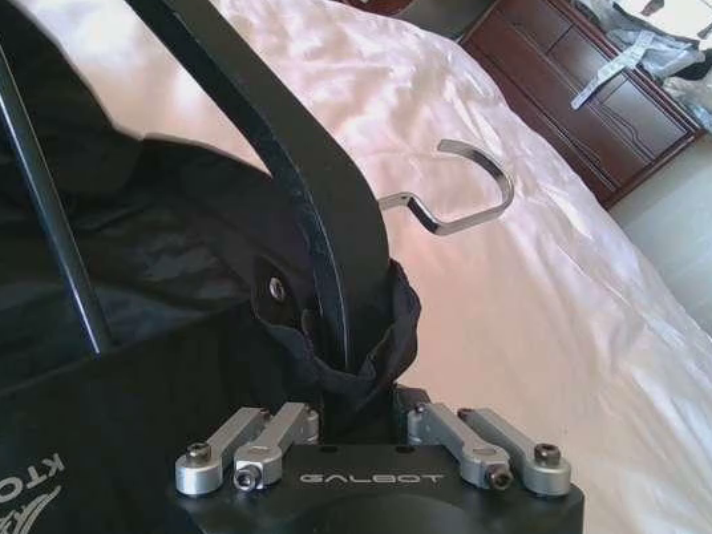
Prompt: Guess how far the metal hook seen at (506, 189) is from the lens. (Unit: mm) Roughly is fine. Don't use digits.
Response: Eight hundred ten millimetres.

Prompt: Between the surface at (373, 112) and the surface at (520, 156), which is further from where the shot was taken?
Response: The surface at (520, 156).

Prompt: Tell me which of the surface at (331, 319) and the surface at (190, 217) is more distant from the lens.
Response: The surface at (190, 217).

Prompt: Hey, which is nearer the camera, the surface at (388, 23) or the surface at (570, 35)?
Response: The surface at (388, 23).

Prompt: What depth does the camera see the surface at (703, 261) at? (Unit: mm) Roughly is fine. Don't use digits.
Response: Two thousand eight hundred twenty-eight millimetres.

